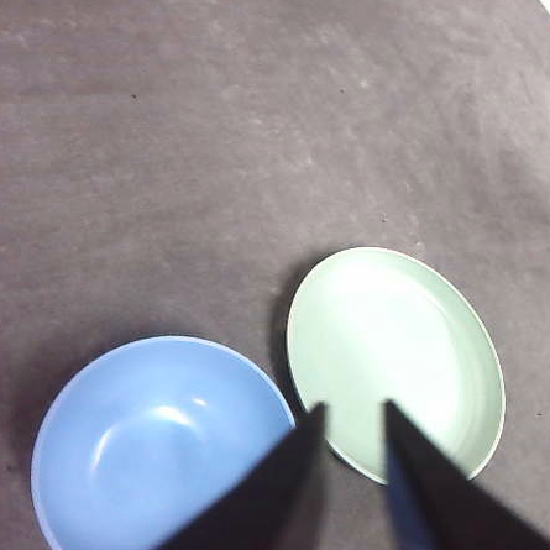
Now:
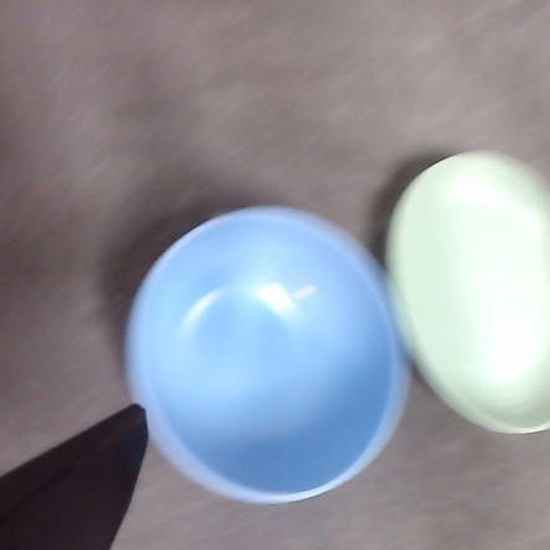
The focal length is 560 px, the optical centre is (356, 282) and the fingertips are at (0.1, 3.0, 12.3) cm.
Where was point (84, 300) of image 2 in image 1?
[4, 453]
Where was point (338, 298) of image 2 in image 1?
[237, 402]
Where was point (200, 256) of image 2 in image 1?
[96, 392]
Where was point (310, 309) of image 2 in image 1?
[214, 419]
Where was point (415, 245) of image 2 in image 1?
[314, 338]
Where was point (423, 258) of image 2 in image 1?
[324, 349]
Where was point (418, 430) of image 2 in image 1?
[345, 511]
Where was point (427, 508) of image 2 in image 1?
out of view
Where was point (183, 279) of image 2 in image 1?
[82, 418]
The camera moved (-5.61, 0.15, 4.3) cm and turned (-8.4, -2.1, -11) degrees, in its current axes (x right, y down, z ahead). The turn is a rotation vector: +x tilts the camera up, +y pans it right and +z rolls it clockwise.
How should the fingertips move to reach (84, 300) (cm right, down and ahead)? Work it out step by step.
Match in image 1: (4, 453)
Lens distortion: small
Corrected for the turn = (4, 453) rotated by (8.4, 2.1, 11) degrees = (23, 300)
Parallax in x = 23 − 84 = -61 px
Pixels from centre = 23 − 356 = -333 px
Depth = (focal length × move right − pixels from centre × move ahead) / parallax = (560 × (-5.61) − (-333) × 4.3) / (-61) = (-3141.6 − (-1431.9)) / (-61) = -1709.7 / (-61) = 28.0 cm
Right of the camera = (x − centre x) × depth / focal length = (84 − 356) × 28.0 / 560 = -13.6 cm
Down from the camera = (y − centre y) × depth / focal length = (300 − 282) × 28.0 / 560 = 0.9 cm
From the fingertips = (right, down, depth) − fingertips = (-13.6, 0.9, 28.0) − (0.1, 3.0, 12.3) = (-13.7, -2.1, 15.7) cm
Between the fingers? no
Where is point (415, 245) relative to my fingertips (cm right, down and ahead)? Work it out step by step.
Match in image 1: (314, 338)
Lens distortion: small
Corrected for the turn = (314, 338) rotated by (8.4, 2.1, 11) degrees = (333, 249)
Parallax in x = 333 − 415 = -82 px
Pixels from centre = 333 − 356 = -23 px
Depth = (focal length × move right − pixels from centre × move ahead) / parallax = (560 × (-5.61) − (-23) × 4.3) / (-82) = (-3141.6 − (-98.9)) / (-82) = -3042.7 / (-82) = 37.1 cm
Right of the camera = (x − centre x) × depth / focal length = (415 − 356) × 37.1 / 560 = 3.9 cm
Down from the camera = (y − centre y) × depth / focal length = (245 − 282) × 37.1 / 560 = -2.5 cm
From the fingertips = (right, down, depth) − fingertips = (3.9, -2.5, 37.1) − (0.1, 3.0, 12.3) = (3.8, -5.5, 24.8) cm
Between the fingers? no
